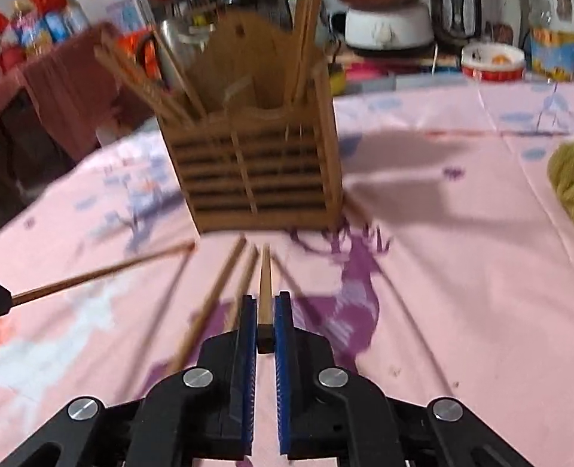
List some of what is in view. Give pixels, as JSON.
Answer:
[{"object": "chopstick", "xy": [265, 284]}]

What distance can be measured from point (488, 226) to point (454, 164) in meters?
0.11

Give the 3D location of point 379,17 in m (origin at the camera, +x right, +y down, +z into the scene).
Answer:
(0.217, -0.483, 0.710)

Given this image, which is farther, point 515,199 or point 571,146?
point 515,199

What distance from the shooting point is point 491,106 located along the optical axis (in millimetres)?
447

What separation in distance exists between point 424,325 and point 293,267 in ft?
0.38

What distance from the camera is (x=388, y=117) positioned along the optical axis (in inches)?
19.00

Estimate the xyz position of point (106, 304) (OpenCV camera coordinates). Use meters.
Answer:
(-0.161, 0.066, 0.299)

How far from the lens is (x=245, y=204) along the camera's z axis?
33.2cm

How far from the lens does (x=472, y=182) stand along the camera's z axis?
0.33 m

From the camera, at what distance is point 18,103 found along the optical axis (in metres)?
1.35

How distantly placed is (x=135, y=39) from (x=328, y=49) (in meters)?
1.51

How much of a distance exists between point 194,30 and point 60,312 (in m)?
0.92

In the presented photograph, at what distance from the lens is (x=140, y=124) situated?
2.21 metres

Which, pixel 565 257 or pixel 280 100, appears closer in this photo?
pixel 565 257

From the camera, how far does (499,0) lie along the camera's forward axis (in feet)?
1.98

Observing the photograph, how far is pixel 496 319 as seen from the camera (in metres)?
0.21

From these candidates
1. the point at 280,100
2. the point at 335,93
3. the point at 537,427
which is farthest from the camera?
the point at 335,93
